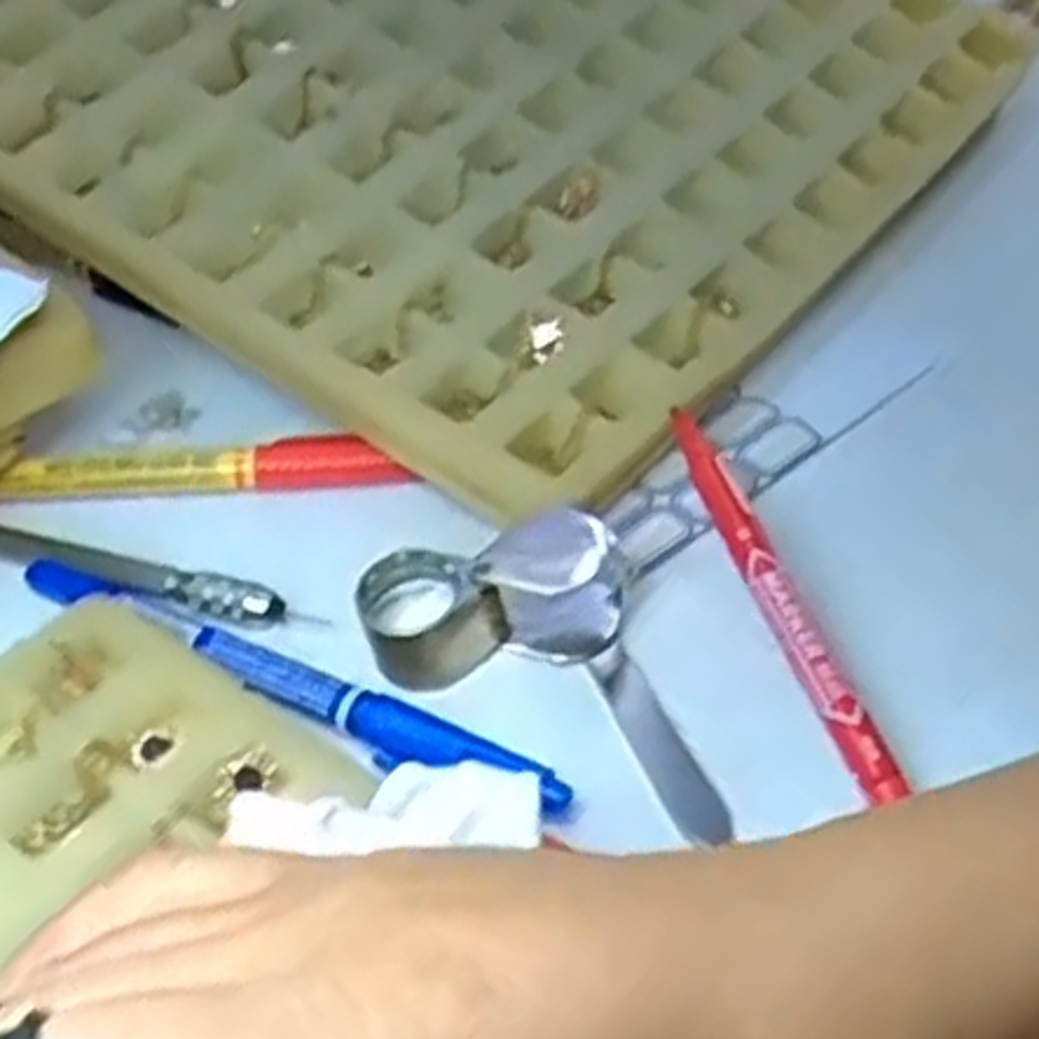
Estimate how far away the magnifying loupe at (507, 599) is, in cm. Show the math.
Edges: (365, 638), (624, 570)
Real size across the line of sight ≈ 5.8 cm
Apparent size = √((624 − 365)² + (638 − 570)²) = 268 px
Focal length ≈ 1470 px
Depth = focal length × real size ÷ apparent size = 1470 × 5.8 ÷ 268 = 31.8 cm
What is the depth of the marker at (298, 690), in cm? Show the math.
Edges: (25, 583), (571, 808)
Real size across the line of sight ≈ 12.8 cm
Apparent size = √((571 − 25)² + (808 − 583)²) = 591 px
Depth = focal length × real size ÷ apparent size = 1470 × 12.8 ÷ 591 = 31.8 cm
